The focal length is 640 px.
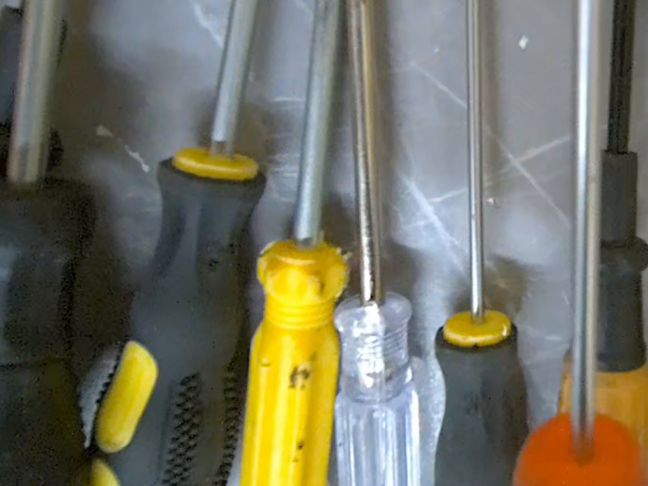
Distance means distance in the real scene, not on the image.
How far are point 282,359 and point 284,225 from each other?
0.087ft

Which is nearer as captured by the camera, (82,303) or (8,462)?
(8,462)

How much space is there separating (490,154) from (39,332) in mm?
85

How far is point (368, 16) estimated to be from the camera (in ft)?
0.427

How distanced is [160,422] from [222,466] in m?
0.019

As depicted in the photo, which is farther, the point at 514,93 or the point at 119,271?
the point at 119,271

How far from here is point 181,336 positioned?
14.0 cm

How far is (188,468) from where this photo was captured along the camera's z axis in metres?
0.146

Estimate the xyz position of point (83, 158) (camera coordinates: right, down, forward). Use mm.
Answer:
(-45, -17, 156)

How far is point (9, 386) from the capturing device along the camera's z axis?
13.4 cm

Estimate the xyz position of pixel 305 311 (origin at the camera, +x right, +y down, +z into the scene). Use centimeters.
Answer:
(-0.2, 1.3, 14.0)

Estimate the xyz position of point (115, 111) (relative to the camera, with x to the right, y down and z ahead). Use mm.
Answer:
(-39, -26, 151)

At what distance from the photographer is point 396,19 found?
130mm

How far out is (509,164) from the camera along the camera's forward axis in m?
0.133

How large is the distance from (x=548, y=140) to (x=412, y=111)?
0.030 m

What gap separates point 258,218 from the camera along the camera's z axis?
5.94 inches

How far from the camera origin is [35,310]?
13.4 centimetres

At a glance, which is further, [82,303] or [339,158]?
[82,303]

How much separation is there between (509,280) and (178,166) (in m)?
0.070

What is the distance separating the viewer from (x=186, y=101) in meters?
0.147
